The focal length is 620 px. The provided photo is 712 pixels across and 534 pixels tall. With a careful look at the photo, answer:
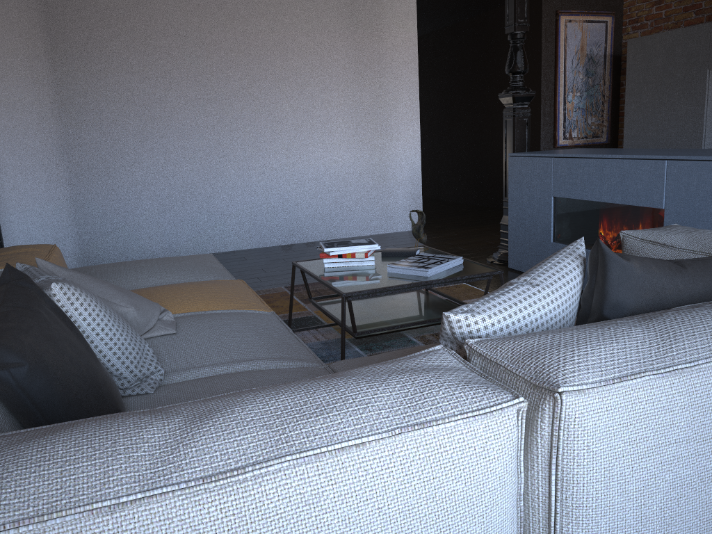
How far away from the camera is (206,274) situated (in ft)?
10.4

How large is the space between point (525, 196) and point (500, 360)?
134 inches

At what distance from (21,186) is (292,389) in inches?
202

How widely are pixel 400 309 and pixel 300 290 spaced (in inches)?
54.3

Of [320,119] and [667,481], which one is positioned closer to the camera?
[667,481]

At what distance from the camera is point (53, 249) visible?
2.76 meters

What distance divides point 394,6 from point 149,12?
2.31 metres

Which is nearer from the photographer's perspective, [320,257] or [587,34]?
[320,257]

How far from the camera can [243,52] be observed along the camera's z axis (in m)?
5.62

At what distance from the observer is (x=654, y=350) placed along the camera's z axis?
1.04 m

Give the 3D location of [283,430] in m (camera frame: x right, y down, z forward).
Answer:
(-0.10, 0.21, 0.82)

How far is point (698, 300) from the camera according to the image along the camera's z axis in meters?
1.39

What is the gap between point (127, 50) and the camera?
5.28 meters

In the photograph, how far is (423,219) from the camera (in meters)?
3.22

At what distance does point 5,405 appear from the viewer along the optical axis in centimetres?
118

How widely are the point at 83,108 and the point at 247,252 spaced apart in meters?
1.86

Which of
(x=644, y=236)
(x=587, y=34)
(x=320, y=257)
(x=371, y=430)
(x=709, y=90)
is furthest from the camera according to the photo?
(x=587, y=34)

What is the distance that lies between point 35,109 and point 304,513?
17.4 ft

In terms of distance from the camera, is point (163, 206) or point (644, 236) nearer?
point (644, 236)

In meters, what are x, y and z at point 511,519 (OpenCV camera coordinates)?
(0.23, 0.37, 0.91)

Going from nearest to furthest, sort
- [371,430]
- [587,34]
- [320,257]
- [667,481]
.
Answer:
1. [371,430]
2. [667,481]
3. [320,257]
4. [587,34]

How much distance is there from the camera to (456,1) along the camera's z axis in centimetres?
690

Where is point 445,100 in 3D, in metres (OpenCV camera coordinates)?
(1.27, -2.43, 8.79)
